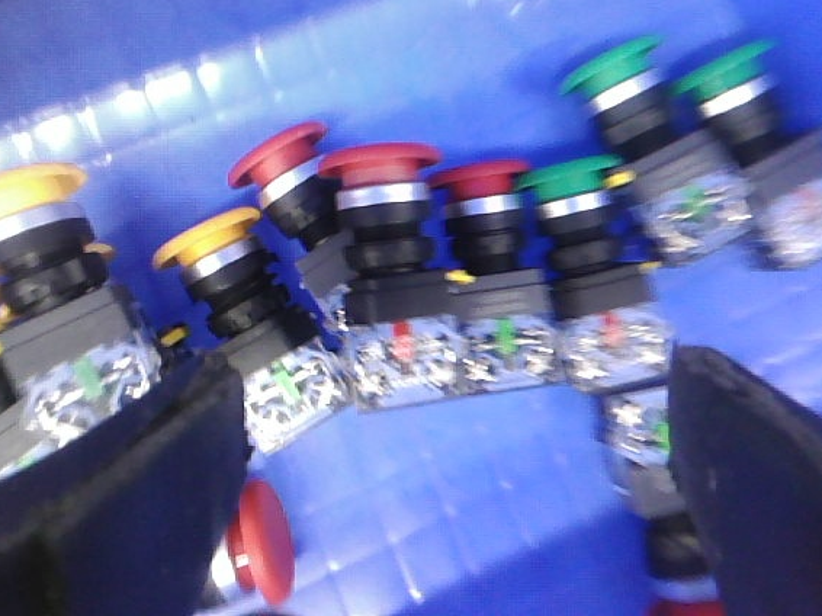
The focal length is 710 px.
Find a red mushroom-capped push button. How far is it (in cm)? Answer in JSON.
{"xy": [292, 147], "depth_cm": 23.4}
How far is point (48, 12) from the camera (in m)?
0.258
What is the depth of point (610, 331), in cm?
23.7
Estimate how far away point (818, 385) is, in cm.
27.1
